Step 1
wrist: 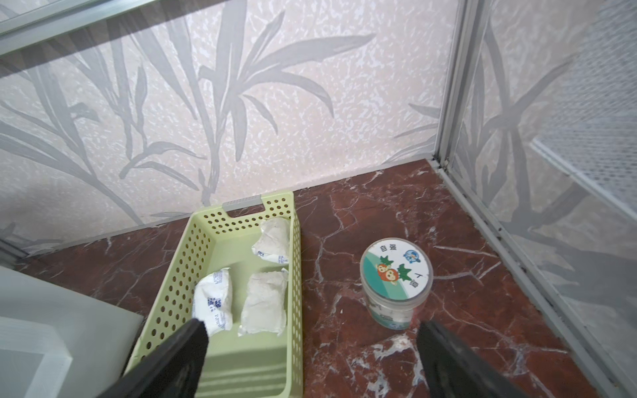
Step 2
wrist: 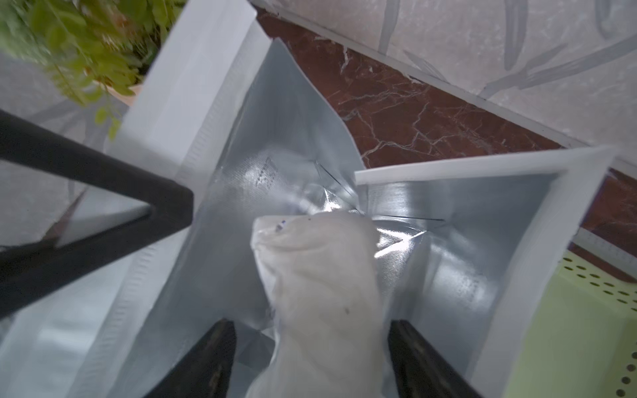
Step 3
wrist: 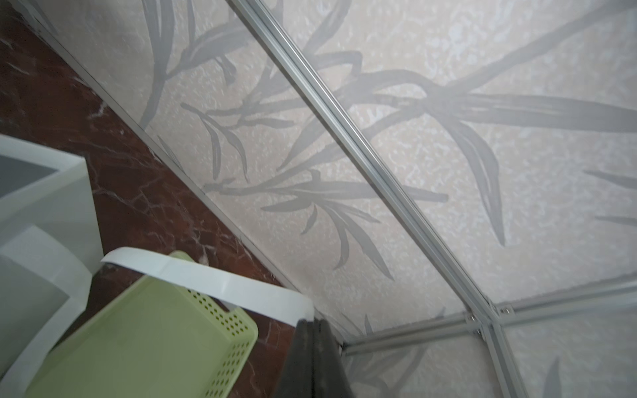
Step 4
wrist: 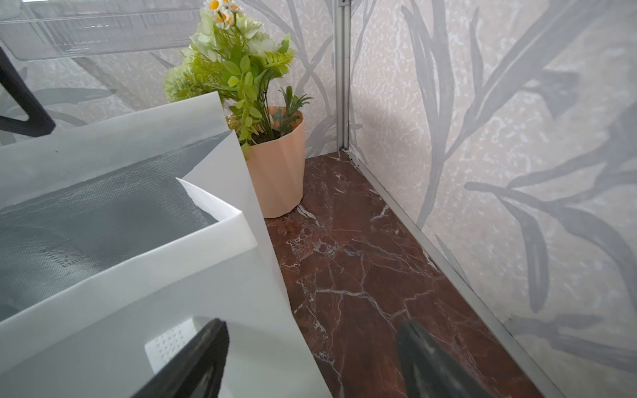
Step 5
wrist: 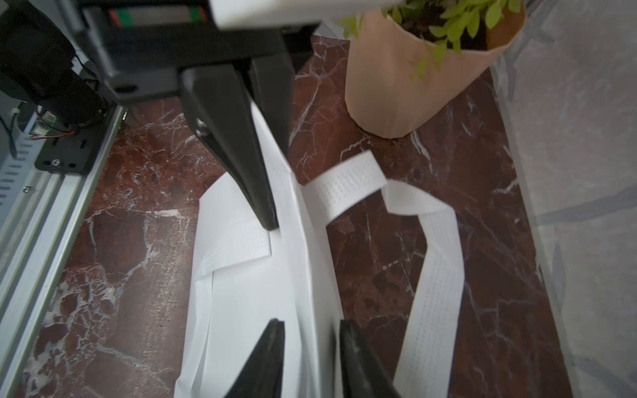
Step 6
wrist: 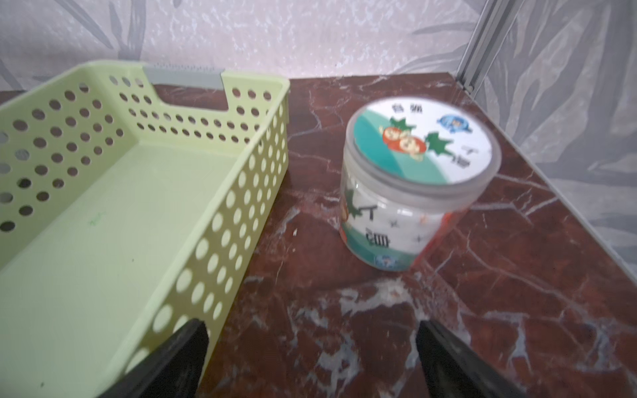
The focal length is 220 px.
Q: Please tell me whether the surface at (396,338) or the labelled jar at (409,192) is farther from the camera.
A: The surface at (396,338) is further.
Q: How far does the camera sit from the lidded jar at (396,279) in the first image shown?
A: Approximately 26.6 centimeters.
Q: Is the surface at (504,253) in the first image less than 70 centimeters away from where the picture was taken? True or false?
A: true
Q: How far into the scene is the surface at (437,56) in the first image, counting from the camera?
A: The camera is 41.8 centimeters from the surface at (437,56) in the first image.
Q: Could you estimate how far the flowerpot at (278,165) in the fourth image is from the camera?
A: Its depth is about 42.3 centimeters.
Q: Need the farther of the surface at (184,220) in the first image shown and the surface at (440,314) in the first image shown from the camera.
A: The surface at (184,220) in the first image shown lies farther out.
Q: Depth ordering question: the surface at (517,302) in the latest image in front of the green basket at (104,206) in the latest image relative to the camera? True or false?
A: true
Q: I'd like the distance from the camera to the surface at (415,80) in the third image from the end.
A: I'd estimate 40.1 centimeters.
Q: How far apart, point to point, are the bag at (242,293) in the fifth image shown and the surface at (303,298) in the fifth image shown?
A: Close to 9.3 centimeters.
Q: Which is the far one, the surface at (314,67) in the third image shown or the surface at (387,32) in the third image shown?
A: That's the surface at (314,67) in the third image shown.
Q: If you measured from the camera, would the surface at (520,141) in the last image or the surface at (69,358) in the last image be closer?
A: The surface at (69,358) in the last image is the nearer one.
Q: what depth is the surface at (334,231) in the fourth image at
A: Maybe 46.9 centimeters.
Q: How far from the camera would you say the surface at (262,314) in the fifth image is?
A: Maybe 14.7 centimeters.
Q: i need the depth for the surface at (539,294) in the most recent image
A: 15.9 centimeters, roughly.
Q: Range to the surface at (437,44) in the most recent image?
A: 37.7 centimeters.
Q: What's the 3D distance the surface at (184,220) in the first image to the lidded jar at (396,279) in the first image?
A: About 52.6 centimeters, straight-line.
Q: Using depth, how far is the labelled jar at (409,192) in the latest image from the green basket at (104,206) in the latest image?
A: ~26.8 centimeters
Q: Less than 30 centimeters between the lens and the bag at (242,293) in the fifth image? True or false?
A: true
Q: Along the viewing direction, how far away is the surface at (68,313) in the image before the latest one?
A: The surface at (68,313) in the image before the latest one sits about 28.3 centimeters away.
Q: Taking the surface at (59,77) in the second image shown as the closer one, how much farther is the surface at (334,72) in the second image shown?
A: It's 23.9 centimeters deeper.
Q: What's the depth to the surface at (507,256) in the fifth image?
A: About 36.2 centimeters.
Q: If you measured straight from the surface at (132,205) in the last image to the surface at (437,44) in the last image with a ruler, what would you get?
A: About 48.7 centimeters, straight-line.
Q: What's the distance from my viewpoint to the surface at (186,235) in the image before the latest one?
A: Approximately 32.6 centimeters.
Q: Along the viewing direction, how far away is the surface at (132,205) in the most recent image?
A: Around 21.3 centimeters.
